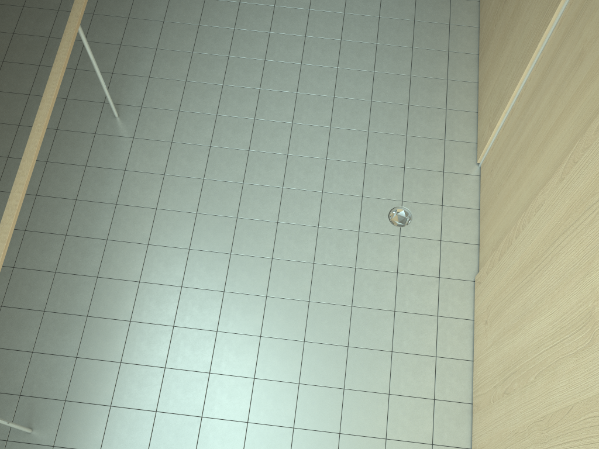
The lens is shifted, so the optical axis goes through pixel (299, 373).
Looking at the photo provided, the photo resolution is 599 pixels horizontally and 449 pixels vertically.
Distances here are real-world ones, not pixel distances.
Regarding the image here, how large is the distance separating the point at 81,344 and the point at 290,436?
1665 millimetres

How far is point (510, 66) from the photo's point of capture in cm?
356

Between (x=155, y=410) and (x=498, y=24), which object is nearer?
(x=155, y=410)

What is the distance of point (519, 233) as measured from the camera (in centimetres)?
303

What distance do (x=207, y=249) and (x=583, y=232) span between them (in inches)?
101

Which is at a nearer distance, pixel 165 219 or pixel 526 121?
pixel 526 121

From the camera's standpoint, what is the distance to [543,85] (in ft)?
9.89

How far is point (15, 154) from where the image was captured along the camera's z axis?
407 cm

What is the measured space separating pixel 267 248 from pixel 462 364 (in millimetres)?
1717

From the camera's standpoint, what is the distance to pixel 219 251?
3845 mm

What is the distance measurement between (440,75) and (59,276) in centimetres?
365

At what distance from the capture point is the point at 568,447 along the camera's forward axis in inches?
86.4

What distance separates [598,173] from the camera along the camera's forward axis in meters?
2.22

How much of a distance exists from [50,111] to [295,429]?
2.60m

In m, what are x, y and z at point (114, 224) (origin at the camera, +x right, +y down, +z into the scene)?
(-1.45, -1.16, 3.89)

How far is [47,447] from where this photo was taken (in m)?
3.39

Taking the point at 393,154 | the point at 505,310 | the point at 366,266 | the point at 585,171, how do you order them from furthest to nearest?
the point at 393,154 → the point at 366,266 → the point at 505,310 → the point at 585,171

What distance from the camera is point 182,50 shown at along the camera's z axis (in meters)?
4.41

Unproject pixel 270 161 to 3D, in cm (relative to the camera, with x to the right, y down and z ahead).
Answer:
(-24, -175, 409)

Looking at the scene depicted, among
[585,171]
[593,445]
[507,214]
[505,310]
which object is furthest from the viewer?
[507,214]

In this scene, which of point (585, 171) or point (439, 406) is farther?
point (439, 406)

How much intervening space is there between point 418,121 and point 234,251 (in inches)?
77.6

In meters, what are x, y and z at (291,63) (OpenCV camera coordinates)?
(-0.07, -2.73, 4.38)
